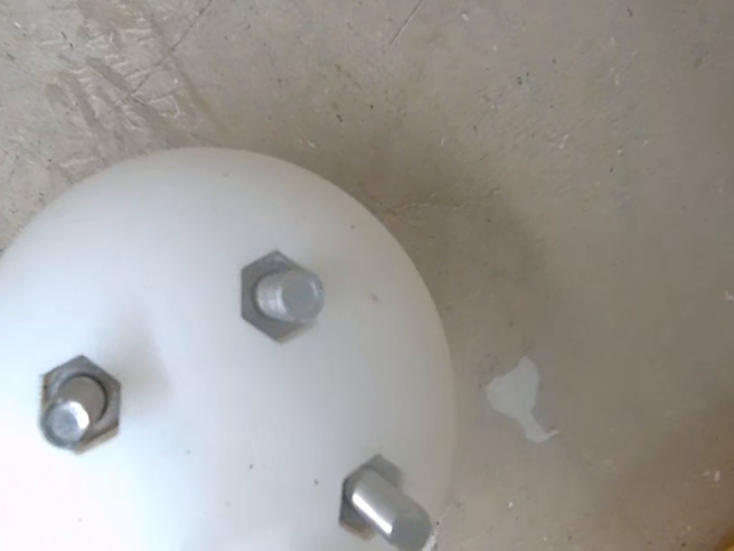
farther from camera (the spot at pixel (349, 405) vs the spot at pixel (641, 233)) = spot at pixel (641, 233)
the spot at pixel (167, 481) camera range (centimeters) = 13.1
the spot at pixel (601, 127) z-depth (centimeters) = 28.2
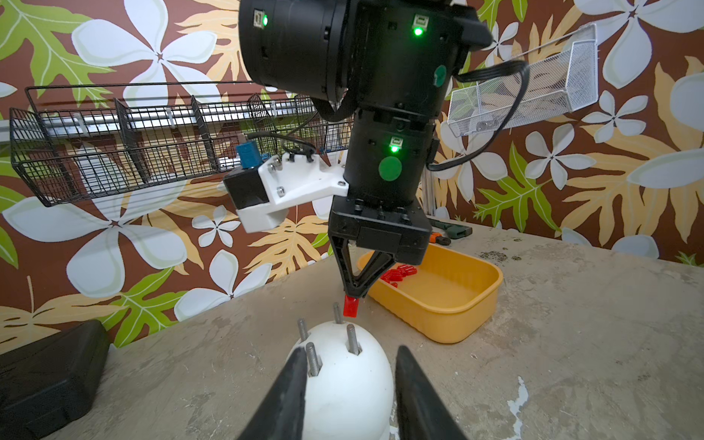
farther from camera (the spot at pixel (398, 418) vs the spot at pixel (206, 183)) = spot at pixel (206, 183)
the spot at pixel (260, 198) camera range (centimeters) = 18.8
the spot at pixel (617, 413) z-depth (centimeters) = 26.0
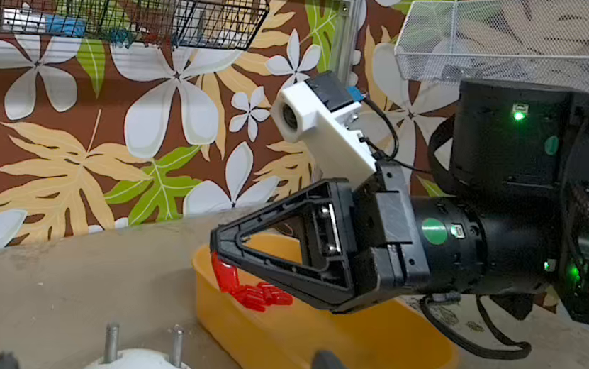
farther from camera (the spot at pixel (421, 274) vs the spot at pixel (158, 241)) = spot at pixel (158, 241)
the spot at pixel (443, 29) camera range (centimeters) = 81.5
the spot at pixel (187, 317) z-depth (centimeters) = 54.1
